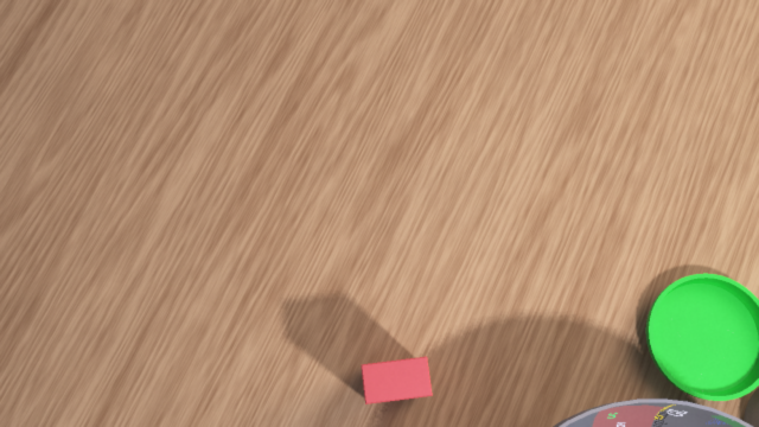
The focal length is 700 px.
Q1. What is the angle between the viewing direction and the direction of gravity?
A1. 14 deg

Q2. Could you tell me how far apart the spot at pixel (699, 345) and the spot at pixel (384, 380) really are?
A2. 0.271 m

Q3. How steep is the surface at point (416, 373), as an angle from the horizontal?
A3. 0 deg

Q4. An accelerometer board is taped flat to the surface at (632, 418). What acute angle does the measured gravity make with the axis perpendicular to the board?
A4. 68 deg

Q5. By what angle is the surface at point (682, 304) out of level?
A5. 0 deg

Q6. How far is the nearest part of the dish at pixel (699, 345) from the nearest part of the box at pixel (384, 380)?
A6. 0.181 m

